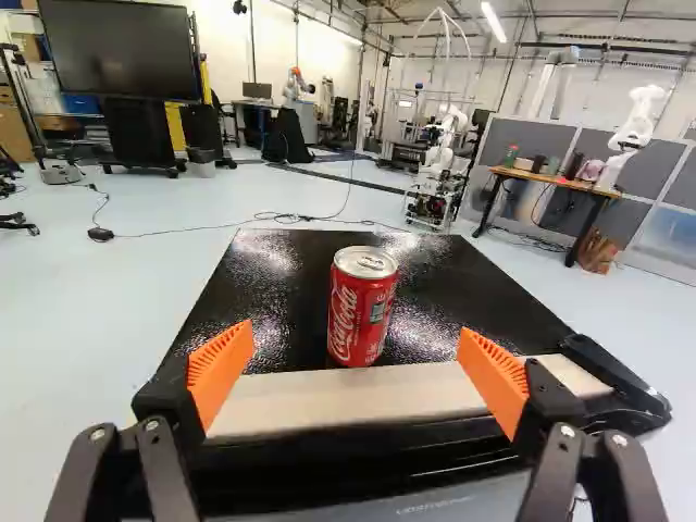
The real width of the cylindrical red can is roughly 53 mm.
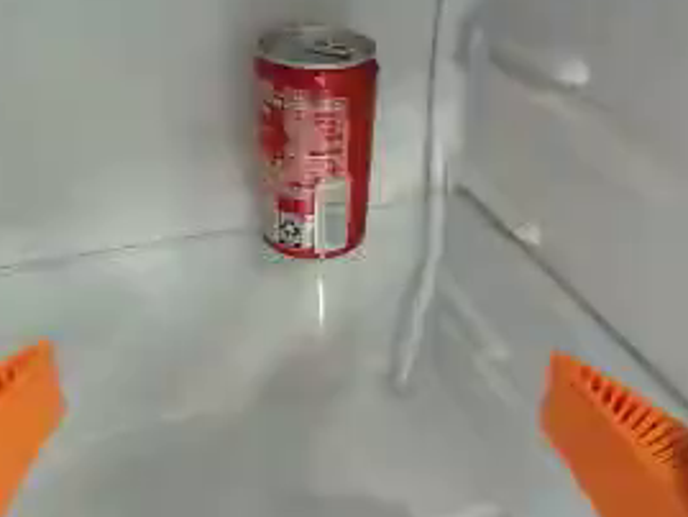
The real width of the red can near [315, 72] is roughly 52 mm.
